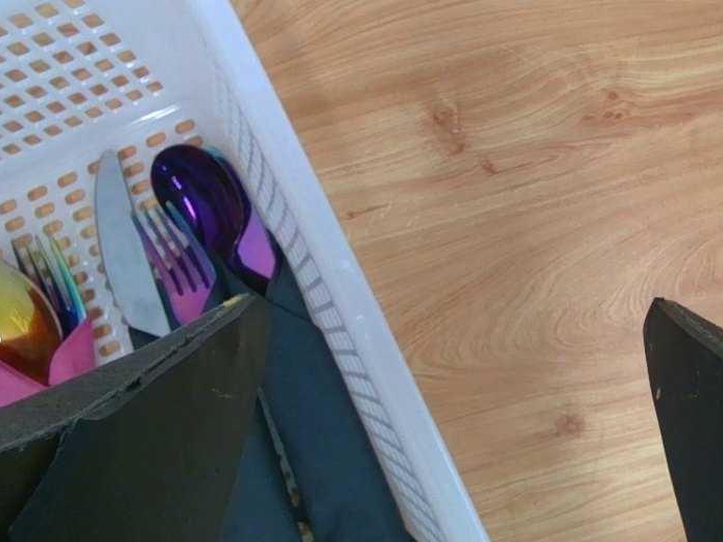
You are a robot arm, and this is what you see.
The z-distance from the camera to the utensil at (10,322) is 30.9 cm.
The gap from the gripper tips to the white basket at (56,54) is around 23.5 cm.
The knife is located 24.4 cm from the end effector's fingertips.
Compared with the fingertips, the utensil at (10,322) sits off to the side by 20.6 cm left.
